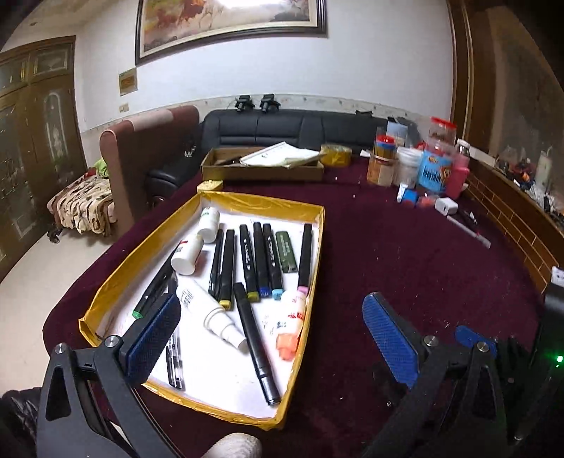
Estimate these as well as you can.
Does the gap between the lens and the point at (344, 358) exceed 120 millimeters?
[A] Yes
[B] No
[A] Yes
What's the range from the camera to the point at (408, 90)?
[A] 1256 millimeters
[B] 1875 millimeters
[A] 1256 millimeters
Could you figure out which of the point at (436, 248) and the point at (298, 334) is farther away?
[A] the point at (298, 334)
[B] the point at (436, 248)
[B] the point at (436, 248)
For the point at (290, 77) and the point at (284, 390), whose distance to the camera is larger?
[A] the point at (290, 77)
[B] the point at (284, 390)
[A] the point at (290, 77)
